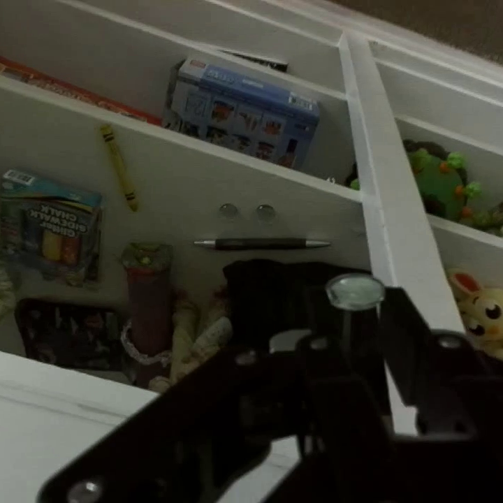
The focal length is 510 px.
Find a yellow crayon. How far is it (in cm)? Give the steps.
Pixel: (107, 133)
Edges: (104, 124), (135, 211)
Apparent size = sqrt((135 - 104)^2 + (211 - 124)^2) = 92 px
Actual size: about 8.7 cm
Distance from the camera = focal length * actual size / apparent size = 510 * 8.7 / 92 = 48.2 cm
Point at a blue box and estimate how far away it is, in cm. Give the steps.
Pixel: (237, 112)
Edges: (169, 89), (312, 136)
Apparent size = sqrt((312 - 169)^2 + (136 - 89)^2) = 151 px
Actual size: about 19.5 cm
Distance from the camera = focal length * actual size / apparent size = 510 * 19.5 / 151 = 65.9 cm
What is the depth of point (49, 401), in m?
0.177
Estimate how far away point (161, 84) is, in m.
0.715
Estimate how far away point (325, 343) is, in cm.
12.8
